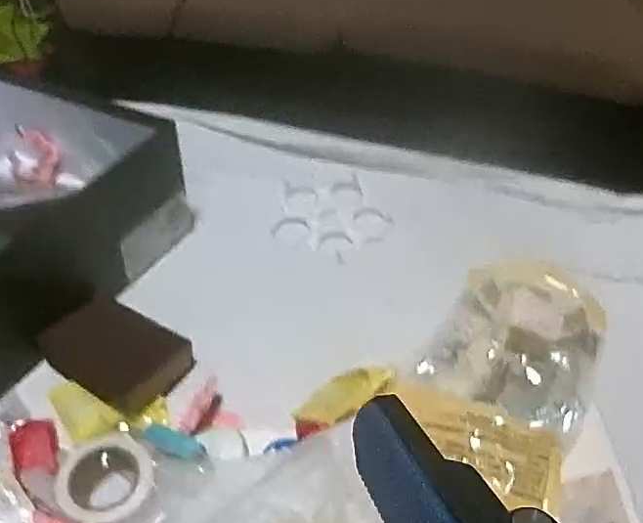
**Out of the spot at pixel [0, 97] and the spot at pixel [469, 289], which one is the farther away?**
The spot at pixel [0, 97]

**Who's farther from the camera here, the spot at pixel [457, 102] or the spot at pixel [77, 421]?**
The spot at pixel [457, 102]

**How far off is the spot at pixel [355, 95] from whoever took this picture?**
111.7 cm

**How much distance separates the camera from the spot at pixel [267, 19]?**
106.2 cm

**Determine the distance from the spot at pixel [77, 421] to the spot at pixel [469, 289].**
31.4 cm

**please estimate depth for the spot at pixel [600, 29]**
98.7 cm

